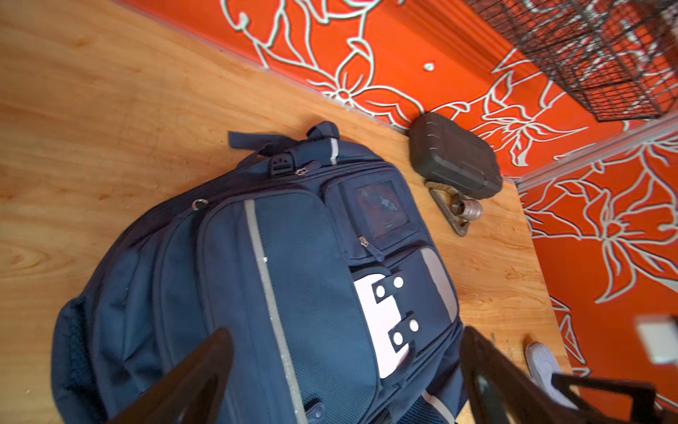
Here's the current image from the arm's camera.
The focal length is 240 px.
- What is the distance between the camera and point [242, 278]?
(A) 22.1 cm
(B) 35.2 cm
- A
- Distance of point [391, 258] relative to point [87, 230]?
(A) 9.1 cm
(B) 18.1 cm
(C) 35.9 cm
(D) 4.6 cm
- C
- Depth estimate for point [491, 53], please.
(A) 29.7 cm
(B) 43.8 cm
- B
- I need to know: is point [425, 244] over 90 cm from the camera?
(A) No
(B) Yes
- A
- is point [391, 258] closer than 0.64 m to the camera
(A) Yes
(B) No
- A
